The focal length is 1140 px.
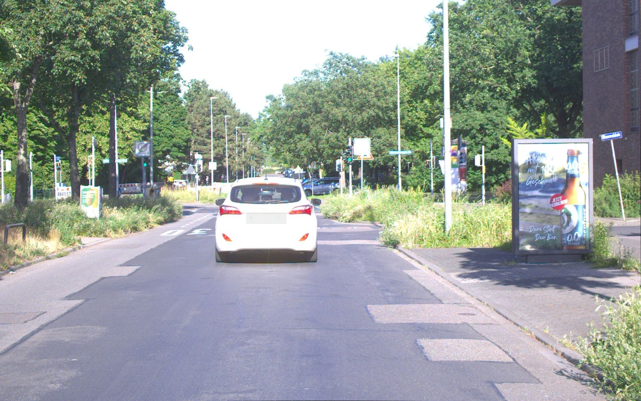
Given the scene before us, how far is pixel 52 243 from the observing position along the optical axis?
24.0m

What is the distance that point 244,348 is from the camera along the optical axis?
10.3 meters

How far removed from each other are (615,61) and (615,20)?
1658 mm

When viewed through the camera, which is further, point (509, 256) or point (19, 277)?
point (509, 256)

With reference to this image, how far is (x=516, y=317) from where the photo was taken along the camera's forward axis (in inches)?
492

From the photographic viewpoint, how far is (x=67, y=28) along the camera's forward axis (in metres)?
31.0

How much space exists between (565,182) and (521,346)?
834 cm

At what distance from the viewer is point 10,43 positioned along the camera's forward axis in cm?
2560

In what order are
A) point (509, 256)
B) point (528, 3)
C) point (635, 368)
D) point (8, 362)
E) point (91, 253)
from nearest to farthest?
point (635, 368)
point (8, 362)
point (509, 256)
point (91, 253)
point (528, 3)

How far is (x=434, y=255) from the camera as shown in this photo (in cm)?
2144

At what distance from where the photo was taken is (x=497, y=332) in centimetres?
1156

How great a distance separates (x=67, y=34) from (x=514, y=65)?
2867cm

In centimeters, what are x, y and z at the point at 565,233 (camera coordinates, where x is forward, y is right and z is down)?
(1855, 400, 60)

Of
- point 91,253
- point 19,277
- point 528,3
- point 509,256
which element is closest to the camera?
point 19,277

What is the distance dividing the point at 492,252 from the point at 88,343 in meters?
12.0

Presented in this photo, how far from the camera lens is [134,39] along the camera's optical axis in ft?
111

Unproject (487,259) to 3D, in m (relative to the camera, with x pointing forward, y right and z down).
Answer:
(19.83, 2.93, 1.08)

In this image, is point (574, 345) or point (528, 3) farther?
point (528, 3)

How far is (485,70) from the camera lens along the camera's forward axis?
60.3m

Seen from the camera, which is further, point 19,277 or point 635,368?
point 19,277

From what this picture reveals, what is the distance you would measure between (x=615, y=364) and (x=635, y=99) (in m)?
37.5

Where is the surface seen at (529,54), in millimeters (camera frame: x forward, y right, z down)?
(58719, 10833, -7245)

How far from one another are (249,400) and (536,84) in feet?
186
